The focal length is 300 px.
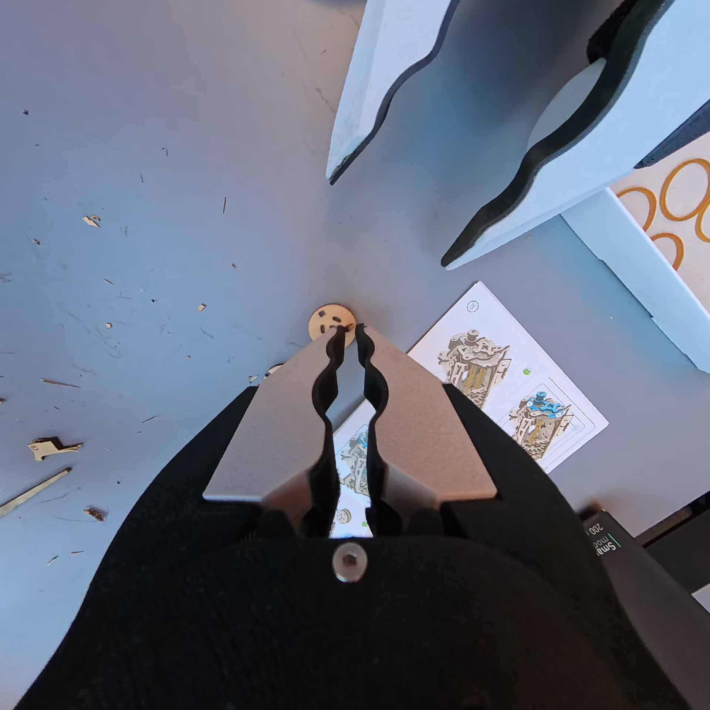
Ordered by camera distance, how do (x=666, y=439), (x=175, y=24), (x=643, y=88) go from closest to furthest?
(x=643, y=88)
(x=175, y=24)
(x=666, y=439)

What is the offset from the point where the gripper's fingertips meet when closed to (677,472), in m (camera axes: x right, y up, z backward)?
(0.242, -0.101, -0.069)

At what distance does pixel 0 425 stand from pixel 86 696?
210 mm

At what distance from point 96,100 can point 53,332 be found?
110 millimetres

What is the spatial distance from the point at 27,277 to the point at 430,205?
199 mm

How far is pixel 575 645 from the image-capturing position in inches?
1.64

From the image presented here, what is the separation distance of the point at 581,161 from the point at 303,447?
11.5 cm

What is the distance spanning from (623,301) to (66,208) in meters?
0.292

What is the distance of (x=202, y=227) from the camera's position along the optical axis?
143 mm

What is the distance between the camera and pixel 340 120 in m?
0.099

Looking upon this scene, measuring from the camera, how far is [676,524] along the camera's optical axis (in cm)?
24.7

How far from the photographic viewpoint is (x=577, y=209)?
0.141 metres

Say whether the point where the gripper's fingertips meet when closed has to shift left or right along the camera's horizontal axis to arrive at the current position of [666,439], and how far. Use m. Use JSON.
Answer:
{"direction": "right", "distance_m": 0.222}

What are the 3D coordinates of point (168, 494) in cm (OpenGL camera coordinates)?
(-4.1, -3.0, -6.5)

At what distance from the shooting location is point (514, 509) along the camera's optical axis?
62 millimetres

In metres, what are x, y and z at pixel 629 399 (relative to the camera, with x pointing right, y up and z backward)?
(0.181, -0.029, -0.197)

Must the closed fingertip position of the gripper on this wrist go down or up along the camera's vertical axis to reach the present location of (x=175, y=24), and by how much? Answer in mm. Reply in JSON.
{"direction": "up", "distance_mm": 118}

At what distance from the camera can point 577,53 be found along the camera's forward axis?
131mm

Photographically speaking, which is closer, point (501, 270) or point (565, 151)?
point (565, 151)

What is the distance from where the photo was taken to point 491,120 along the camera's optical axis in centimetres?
13.8

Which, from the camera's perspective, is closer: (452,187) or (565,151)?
(565,151)

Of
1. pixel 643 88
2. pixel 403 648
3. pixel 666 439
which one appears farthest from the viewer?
pixel 666 439

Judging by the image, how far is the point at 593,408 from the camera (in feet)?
0.647

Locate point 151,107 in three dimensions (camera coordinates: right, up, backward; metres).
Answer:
(-0.086, 0.105, -0.126)

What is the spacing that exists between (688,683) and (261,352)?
0.284 meters

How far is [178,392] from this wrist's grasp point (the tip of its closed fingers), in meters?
0.106
